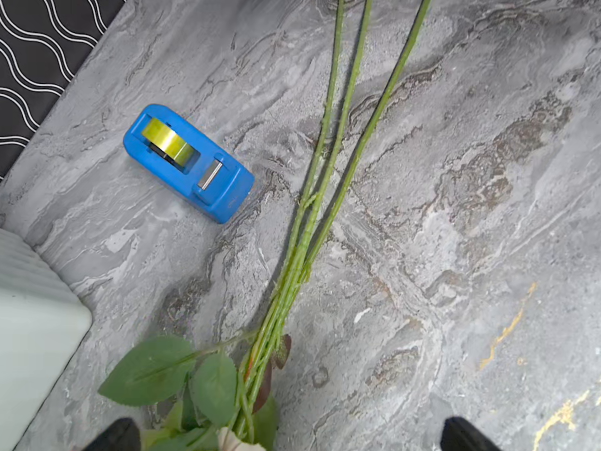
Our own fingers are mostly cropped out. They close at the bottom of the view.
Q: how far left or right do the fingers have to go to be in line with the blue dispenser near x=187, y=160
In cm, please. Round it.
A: left: 9
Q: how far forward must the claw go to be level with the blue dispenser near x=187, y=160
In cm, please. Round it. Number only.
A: 21
